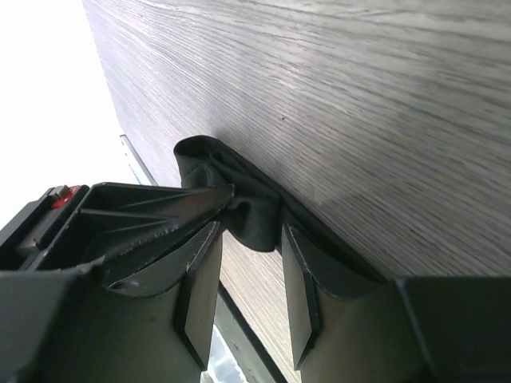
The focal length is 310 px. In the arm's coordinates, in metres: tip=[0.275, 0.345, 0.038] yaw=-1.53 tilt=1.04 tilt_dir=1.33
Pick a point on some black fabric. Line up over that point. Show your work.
Black fabric: at (261, 207)
Spot straight below the gripper: (275, 218)
Error right in the picture ≈ -0.008 m
Error up in the picture ≈ 0.004 m
Picture right, in the arm's axes = (cos(yaw), sin(yaw)) = (cos(-1.53), sin(-1.53)) = (0.041, -0.999)
Picture up, in the arm's axes = (-sin(yaw), cos(yaw)) = (0.999, 0.041)
Move = error right × picture right + error up × picture up = -0.008 × (0.041, -0.999) + 0.004 × (0.999, 0.041) = (0.004, 0.008) m
Target = tip + move = (0.275, 0.345) + (0.004, 0.008) = (0.279, 0.353) m
Distance to move = √(0.004² + 0.008²) = 0.009 m
Already lined up (within 0.02 m)? 0.009 < 0.02, so yes
